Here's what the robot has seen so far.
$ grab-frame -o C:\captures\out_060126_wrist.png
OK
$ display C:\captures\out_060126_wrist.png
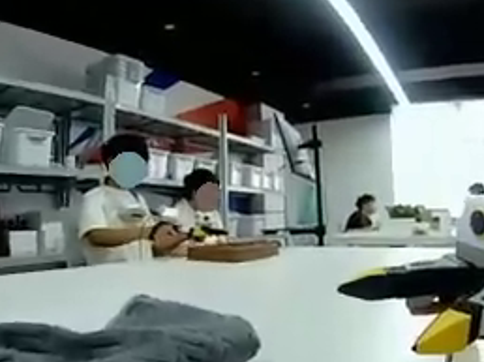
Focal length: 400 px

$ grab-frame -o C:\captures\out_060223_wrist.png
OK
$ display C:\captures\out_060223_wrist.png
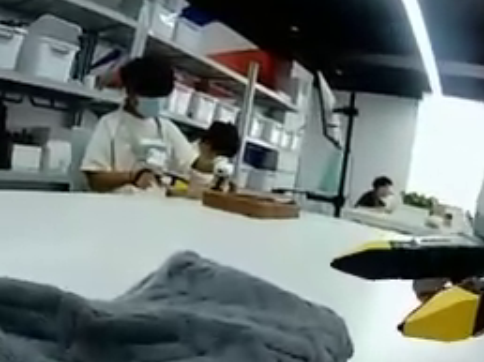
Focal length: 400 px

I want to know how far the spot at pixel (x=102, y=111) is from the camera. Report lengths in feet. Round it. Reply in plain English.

Looks like 10 ft.

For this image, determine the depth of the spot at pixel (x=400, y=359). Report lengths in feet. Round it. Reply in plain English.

It's roughly 1 ft from the lens.

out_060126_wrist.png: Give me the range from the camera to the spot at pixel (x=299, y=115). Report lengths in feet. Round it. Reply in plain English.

Somewhere near 20 ft.

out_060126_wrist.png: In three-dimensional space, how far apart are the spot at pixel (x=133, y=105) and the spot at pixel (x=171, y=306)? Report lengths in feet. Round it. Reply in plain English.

The distance is about 9 ft.

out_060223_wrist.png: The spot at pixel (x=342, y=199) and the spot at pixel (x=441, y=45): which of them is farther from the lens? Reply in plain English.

The more distant is the spot at pixel (x=441, y=45).

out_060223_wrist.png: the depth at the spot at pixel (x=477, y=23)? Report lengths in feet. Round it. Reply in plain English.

The camera is 11 ft from the spot at pixel (x=477, y=23).

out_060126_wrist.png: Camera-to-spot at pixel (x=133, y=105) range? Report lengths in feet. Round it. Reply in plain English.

The camera is 10 ft from the spot at pixel (x=133, y=105).

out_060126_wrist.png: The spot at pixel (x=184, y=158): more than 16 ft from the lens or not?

no

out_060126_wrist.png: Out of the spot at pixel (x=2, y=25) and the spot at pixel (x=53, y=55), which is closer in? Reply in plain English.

Should be the spot at pixel (x=2, y=25).

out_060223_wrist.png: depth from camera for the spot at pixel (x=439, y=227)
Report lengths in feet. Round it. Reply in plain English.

Roughly 10 ft from the viewpoint.

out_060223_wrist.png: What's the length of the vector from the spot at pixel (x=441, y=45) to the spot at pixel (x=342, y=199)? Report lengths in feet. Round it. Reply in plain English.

I'd say 11 ft.

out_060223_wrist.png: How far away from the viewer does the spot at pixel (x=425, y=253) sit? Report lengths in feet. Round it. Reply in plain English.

The depth is 1 ft.

